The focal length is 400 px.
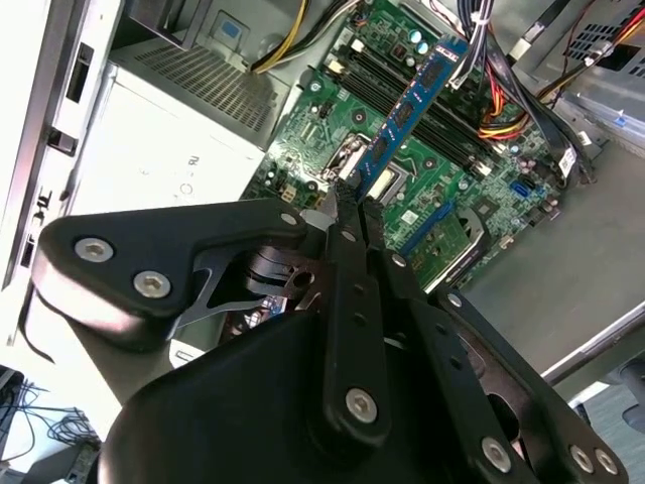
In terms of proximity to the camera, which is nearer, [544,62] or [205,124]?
[205,124]

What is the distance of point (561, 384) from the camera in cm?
26.1

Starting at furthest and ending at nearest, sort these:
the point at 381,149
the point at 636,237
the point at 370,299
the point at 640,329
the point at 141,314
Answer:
the point at 636,237
the point at 640,329
the point at 381,149
the point at 370,299
the point at 141,314

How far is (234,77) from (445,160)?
18.9 cm

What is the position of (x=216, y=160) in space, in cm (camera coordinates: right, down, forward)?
(-5.3, -4.0, 20.3)

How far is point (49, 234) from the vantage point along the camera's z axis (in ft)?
0.233

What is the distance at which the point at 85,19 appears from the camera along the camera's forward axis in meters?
0.162

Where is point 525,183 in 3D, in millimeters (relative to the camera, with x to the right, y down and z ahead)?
(179, -50, 348)

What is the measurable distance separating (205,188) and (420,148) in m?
0.203

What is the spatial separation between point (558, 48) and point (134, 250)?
34.3cm

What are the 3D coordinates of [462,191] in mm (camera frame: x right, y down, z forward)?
(128, -44, 361)

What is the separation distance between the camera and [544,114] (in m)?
0.256

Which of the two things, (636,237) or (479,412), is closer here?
(479,412)

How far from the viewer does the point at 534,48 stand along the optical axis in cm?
30.8

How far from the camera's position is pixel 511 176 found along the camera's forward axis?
1.148 feet

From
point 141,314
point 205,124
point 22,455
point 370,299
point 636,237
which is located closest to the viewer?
point 141,314

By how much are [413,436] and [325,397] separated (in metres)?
0.021

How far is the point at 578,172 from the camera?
0.281 meters

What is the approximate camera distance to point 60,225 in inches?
2.90

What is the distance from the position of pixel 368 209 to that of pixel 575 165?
205mm

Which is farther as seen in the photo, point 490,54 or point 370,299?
point 490,54

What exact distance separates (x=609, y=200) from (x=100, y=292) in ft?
1.209

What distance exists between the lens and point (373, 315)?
8.7 centimetres
